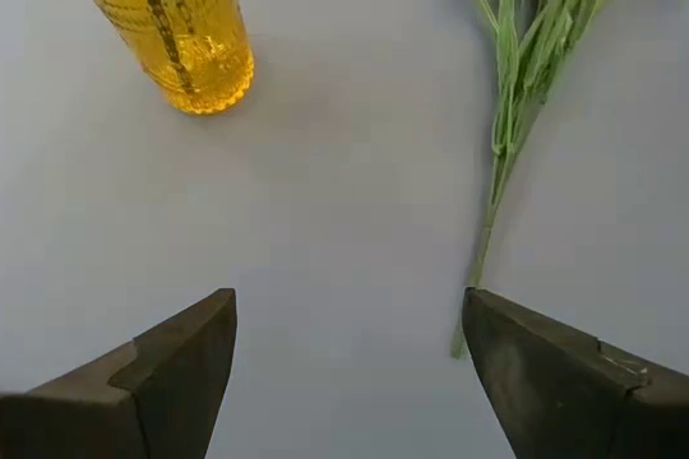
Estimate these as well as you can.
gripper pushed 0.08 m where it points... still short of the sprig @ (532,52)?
yes
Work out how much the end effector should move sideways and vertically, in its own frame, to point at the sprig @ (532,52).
4.6 in to the right and 2.9 in up
